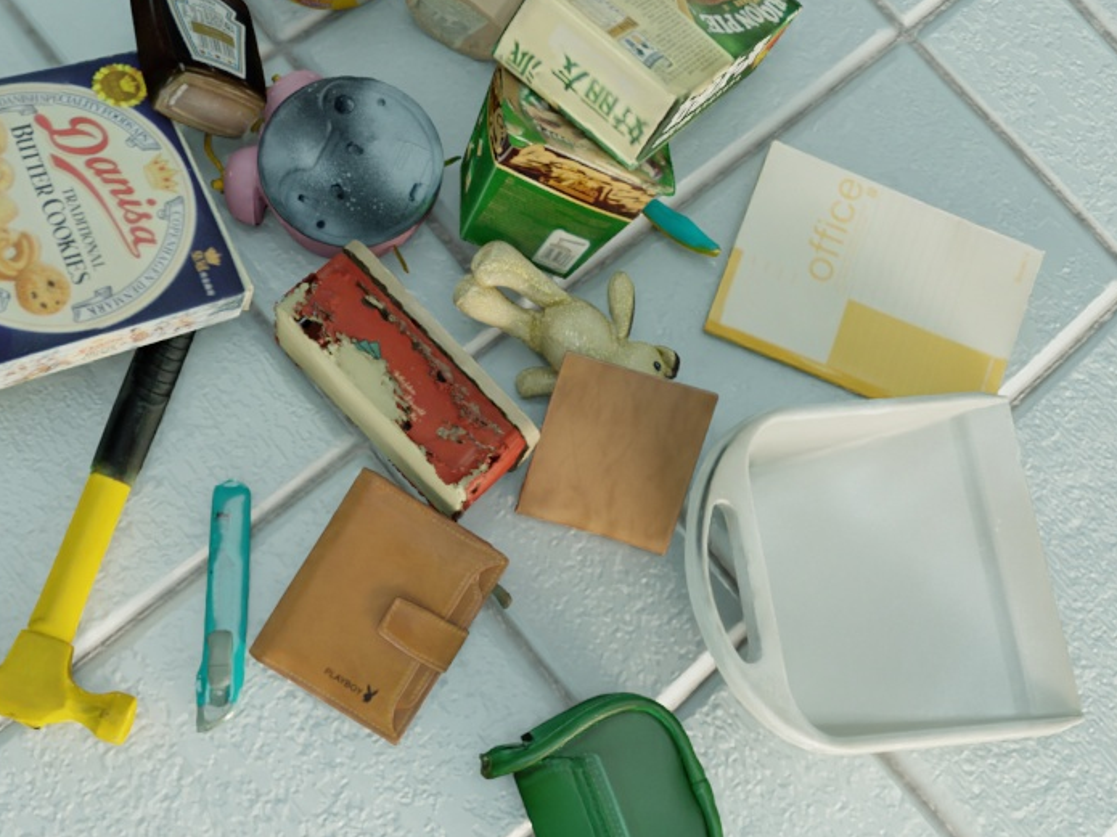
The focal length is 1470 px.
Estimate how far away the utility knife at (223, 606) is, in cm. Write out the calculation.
Edge pixels: (236, 481), (217, 725)
Physical size parallel to the image plane ≈ 14.7 cm
Size in the image = √((236 - 217)² + (725 - 481)²) = 245 px
Depth = focal length · physical size / size in the image = 1470 · 14.7 / 245 = 88.2 cm
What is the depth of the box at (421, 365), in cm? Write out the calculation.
Edge pixels: (304, 278), (498, 480)
Physical size parallel to the image plane ≈ 17.1 cm
Size in the image = √((498 - 304)² + (480 - 278)²) = 280 px
Depth = focal length · physical size / size in the image = 1470 · 17.1 / 280 = 89.8 cm
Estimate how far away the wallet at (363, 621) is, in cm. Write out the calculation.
Edge pixels: (442, 514), (324, 703)
Physical size parallel to the image plane ≈ 13.3 cm
Size in the image = √((442 - 324)² + (703 - 514)²) = 223 px
Depth = focal length · physical size / size in the image = 1470 · 13.3 / 223 = 87.7 cm
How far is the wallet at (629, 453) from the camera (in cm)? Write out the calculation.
Edge pixels: (642, 372), (590, 533)
Physical size parallel to the image plane ≈ 10.5 cm
Size in the image = √((642 - 590)² + (533 - 372)²) = 169 px
Depth = focal length · physical size / size in the image = 1470 · 10.5 / 169 = 91.3 cm
